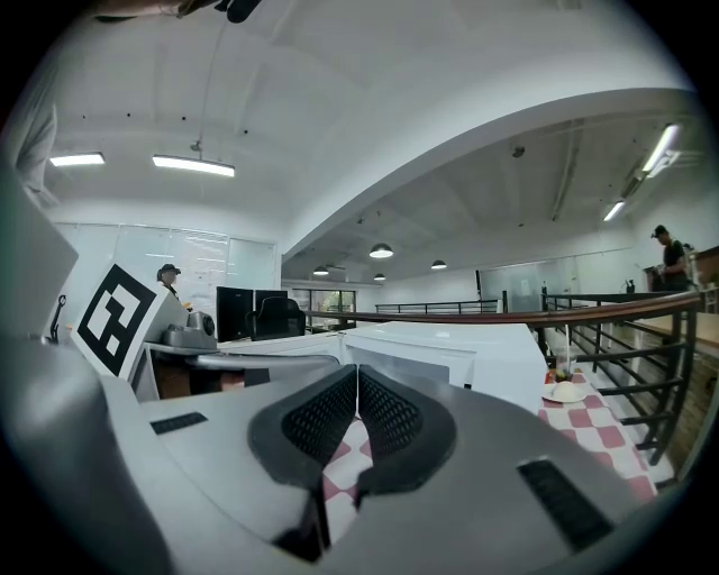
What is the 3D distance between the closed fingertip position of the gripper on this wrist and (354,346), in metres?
0.33

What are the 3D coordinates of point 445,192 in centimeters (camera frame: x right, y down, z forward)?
(172.4, -192.6, 301.5)

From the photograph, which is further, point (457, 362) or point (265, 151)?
point (265, 151)

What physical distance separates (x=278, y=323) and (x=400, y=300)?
538.3 cm

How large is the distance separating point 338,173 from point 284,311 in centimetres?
179.6

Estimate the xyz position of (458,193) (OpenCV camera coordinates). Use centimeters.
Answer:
(203.4, -193.6, 299.9)

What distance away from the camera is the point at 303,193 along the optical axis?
278.6cm

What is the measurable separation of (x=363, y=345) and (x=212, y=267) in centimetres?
343.3

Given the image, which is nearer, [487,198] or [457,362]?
[457,362]

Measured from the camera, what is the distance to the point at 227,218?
2642 mm

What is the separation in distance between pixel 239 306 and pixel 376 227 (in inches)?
153.51

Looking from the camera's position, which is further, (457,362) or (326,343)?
(326,343)

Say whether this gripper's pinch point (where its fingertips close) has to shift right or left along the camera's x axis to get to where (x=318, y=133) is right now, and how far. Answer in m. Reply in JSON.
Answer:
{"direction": "left", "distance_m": 0.656}

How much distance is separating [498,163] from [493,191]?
829 millimetres

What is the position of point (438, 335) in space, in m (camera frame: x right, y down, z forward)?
(0.164, 0.103, 0.334)

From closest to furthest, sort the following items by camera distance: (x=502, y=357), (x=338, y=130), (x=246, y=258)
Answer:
(x=502, y=357) → (x=338, y=130) → (x=246, y=258)

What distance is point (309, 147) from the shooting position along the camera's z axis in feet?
7.66

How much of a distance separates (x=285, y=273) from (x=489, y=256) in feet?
20.22

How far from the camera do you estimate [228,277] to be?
2.68 meters

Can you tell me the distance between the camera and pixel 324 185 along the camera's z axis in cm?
221.5

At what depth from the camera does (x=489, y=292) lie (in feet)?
14.37

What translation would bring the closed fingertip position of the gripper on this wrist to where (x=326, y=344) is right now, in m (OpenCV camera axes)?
(-0.081, 0.093, 0.306)

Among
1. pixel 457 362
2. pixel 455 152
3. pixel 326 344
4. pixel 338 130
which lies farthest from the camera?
pixel 338 130

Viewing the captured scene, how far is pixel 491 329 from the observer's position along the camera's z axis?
0.33 metres

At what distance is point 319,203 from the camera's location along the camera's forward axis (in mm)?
2252

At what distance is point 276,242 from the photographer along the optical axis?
3.23 metres

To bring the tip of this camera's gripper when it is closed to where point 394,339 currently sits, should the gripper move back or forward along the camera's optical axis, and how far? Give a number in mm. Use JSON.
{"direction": "forward", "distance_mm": 226}
